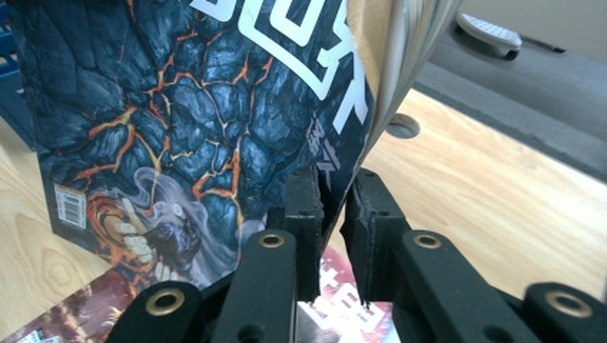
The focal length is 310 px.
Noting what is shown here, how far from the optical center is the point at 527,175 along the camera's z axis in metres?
0.36

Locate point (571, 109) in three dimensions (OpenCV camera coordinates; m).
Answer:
(1.241, -0.285, 1.424)

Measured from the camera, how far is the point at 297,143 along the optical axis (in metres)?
0.11

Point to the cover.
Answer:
(179, 107)

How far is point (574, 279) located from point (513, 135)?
1218 mm

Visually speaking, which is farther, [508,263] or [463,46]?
[463,46]

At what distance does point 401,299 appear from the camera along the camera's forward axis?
0.230 ft

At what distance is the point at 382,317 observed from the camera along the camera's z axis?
0.751 feet

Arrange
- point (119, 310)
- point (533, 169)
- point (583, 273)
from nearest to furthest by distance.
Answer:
point (119, 310) → point (583, 273) → point (533, 169)

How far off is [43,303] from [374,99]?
0.31m

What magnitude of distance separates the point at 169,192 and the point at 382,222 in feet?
0.47

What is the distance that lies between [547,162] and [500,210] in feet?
0.38

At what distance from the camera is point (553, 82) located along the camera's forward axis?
5.098ft

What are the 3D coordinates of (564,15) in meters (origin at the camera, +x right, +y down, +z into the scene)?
(0.912, -0.544, 1.078)

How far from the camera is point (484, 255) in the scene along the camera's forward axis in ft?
0.97

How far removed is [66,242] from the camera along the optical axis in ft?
0.93

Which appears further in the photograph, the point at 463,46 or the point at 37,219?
the point at 463,46

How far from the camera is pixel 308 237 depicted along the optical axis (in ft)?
0.25
